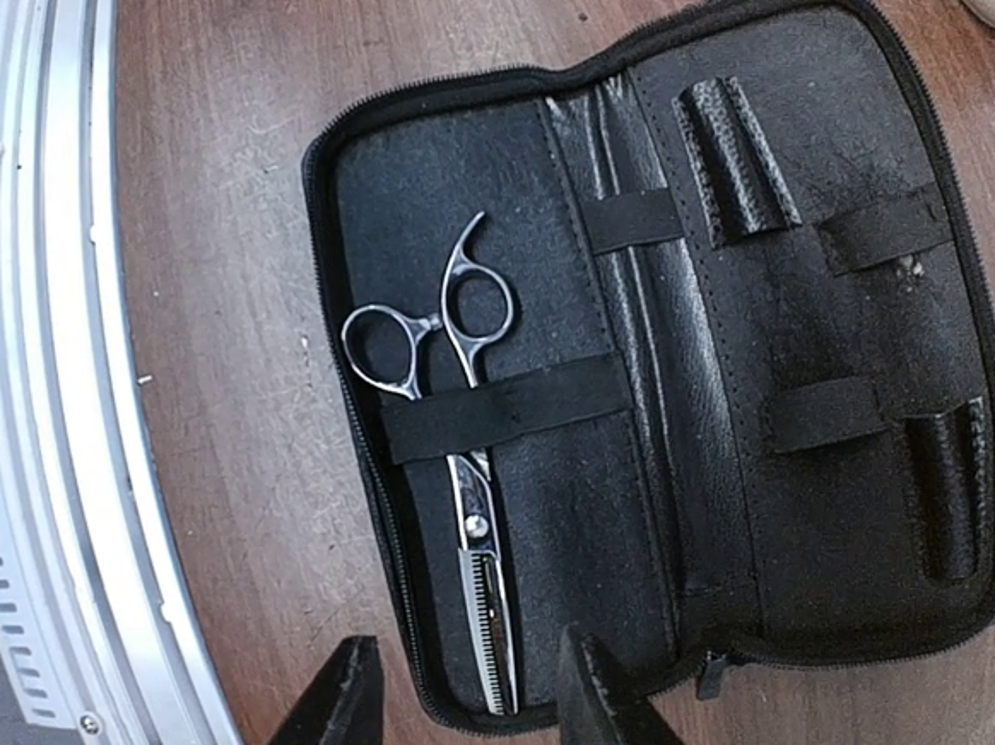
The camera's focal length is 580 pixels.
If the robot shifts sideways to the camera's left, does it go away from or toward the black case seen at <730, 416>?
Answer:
away from
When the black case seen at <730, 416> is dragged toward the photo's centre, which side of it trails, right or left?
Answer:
right
